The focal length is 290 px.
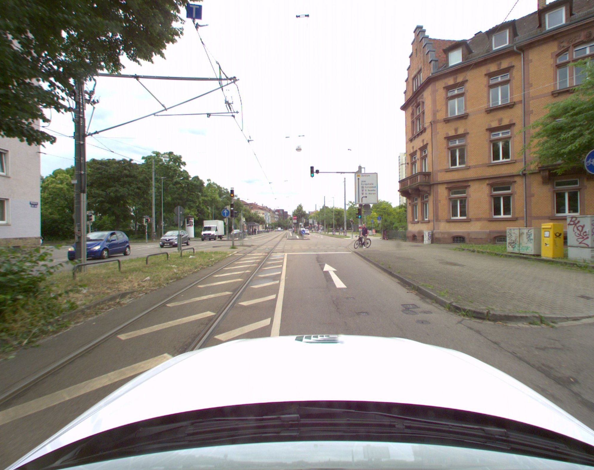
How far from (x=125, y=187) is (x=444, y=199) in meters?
37.8

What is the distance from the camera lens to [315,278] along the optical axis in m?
8.49

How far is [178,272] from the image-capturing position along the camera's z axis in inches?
369

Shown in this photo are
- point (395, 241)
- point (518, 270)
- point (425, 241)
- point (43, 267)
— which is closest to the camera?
point (43, 267)

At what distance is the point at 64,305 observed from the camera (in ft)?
16.5

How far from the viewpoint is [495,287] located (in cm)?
620

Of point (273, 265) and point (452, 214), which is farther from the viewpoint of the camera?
point (452, 214)

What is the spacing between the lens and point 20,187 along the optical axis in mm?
19179

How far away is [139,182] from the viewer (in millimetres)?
39182

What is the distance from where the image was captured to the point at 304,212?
5980 cm

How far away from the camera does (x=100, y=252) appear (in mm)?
16320

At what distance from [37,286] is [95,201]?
127 feet

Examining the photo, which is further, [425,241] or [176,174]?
[176,174]

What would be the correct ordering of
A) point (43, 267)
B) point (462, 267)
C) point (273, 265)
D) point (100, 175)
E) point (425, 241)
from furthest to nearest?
1. point (100, 175)
2. point (425, 241)
3. point (273, 265)
4. point (462, 267)
5. point (43, 267)

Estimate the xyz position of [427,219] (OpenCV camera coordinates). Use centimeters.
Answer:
(1051, -119, 2233)

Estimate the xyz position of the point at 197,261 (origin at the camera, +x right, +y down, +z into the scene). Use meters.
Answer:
(-4.20, 1.12, 12.66)

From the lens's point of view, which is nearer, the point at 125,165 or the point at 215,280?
the point at 215,280

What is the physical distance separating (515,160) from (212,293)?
20.2m

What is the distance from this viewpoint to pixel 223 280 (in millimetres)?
8369

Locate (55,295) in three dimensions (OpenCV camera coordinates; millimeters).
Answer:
(-4007, 993, 5107)

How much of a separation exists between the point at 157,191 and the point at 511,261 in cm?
4226

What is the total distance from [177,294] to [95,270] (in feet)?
18.1

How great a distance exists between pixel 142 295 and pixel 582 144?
1392 centimetres
